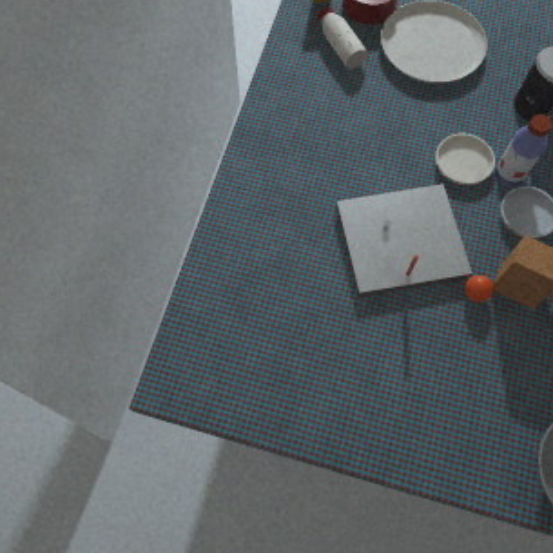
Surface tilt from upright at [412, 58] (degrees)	90 degrees
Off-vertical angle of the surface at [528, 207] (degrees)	90 degrees
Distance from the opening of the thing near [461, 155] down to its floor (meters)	0.013 metres
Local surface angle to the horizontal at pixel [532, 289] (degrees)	90 degrees
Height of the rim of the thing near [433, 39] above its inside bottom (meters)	0.015 metres
